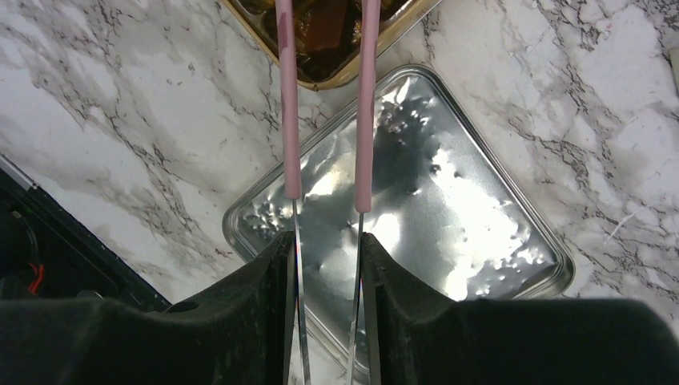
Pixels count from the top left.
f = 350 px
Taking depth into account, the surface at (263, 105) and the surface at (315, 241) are 10 centimetres apart.
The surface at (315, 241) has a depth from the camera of 26 centimetres.
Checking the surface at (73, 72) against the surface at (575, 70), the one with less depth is the surface at (575, 70).
